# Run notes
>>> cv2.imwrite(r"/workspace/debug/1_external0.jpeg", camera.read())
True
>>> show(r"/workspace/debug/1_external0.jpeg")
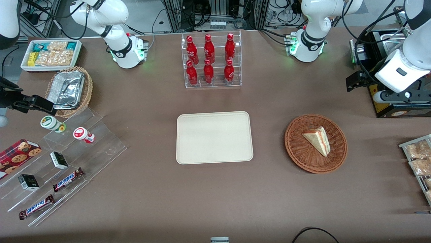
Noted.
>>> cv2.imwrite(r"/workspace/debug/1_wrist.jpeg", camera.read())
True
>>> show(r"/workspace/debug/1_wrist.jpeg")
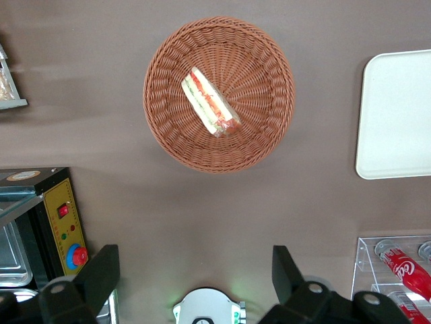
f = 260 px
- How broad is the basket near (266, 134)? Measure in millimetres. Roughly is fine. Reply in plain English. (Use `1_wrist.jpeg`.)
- The real-world width of the basket near (266, 134) is close to 290 millimetres.
